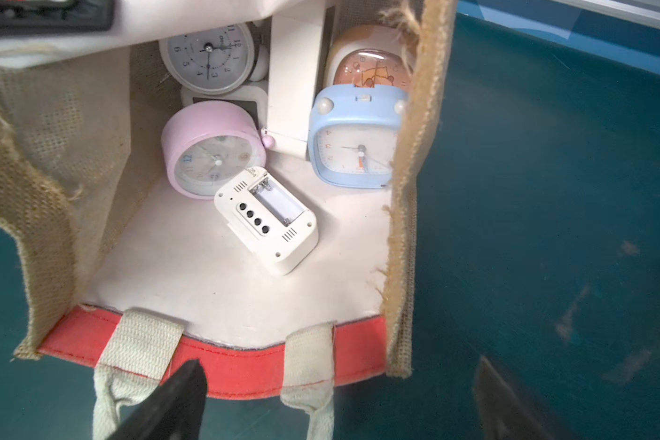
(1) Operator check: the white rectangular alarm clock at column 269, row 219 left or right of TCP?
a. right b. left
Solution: b
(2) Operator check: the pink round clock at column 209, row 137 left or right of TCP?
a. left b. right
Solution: a
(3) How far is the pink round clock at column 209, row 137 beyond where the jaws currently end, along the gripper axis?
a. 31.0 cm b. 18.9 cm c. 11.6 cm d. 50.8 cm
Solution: b
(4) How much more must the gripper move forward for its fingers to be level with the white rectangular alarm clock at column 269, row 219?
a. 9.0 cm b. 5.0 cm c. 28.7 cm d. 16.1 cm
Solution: d
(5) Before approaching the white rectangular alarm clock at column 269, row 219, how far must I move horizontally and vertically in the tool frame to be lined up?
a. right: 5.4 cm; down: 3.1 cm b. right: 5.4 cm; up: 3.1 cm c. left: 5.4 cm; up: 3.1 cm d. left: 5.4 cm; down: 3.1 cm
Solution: d
